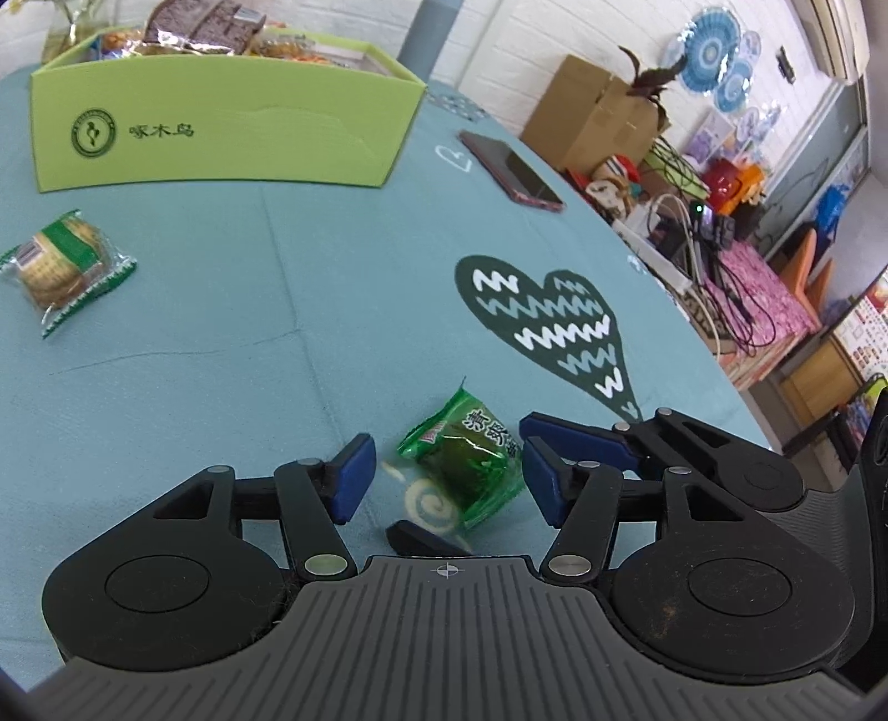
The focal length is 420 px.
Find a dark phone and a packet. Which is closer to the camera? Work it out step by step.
Dark phone: at (513, 173), depth ≈ 43.1 cm
Packet: at (470, 454), depth ≈ 14.9 cm
Compare the depths: 14.9 < 43.1
Closer: packet
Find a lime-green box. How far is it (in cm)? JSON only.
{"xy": [161, 116], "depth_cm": 17.9}
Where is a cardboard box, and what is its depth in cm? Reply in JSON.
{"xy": [584, 121], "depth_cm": 73.2}
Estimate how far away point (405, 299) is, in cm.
23.7
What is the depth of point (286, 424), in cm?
15.9
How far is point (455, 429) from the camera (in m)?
0.15
